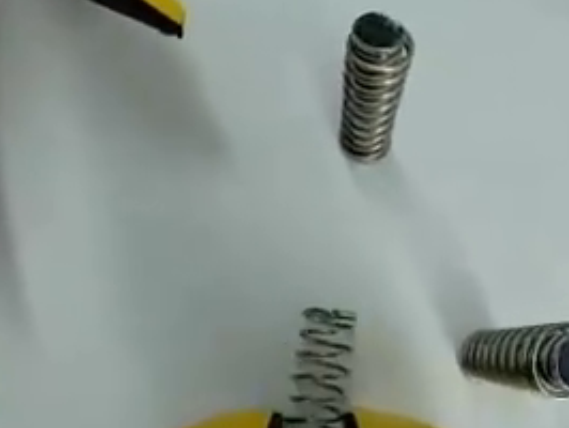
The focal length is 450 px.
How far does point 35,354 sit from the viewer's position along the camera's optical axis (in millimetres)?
134

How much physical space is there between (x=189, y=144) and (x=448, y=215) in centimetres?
8.8

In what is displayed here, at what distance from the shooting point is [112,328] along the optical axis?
0.442 ft

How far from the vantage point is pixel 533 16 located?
0.154 metres

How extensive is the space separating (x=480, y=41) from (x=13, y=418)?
0.724 ft

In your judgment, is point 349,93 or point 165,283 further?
point 165,283

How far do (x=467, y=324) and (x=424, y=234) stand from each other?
31mm

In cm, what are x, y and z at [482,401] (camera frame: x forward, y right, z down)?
(11.7, 5.8, 5.6)

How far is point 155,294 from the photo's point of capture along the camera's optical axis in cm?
13.6

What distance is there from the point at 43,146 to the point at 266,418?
12.9cm

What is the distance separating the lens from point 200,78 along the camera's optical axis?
0.517 ft

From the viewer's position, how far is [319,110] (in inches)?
5.86

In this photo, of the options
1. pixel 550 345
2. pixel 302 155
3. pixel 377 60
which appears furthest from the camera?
pixel 302 155

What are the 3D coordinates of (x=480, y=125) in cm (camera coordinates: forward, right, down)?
(14.2, 6.6, -3.0)

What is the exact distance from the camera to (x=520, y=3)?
0.513 feet

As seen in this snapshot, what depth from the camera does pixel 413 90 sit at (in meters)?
0.148

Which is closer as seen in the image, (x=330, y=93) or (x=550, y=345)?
(x=550, y=345)

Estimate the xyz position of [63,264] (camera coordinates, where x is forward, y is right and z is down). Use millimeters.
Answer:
(142, -76, 17)

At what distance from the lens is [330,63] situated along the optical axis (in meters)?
0.154

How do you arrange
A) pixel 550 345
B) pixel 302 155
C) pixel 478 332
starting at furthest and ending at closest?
pixel 302 155, pixel 478 332, pixel 550 345

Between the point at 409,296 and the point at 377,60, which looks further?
the point at 409,296

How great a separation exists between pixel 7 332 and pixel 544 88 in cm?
21.6

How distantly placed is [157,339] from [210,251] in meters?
0.032
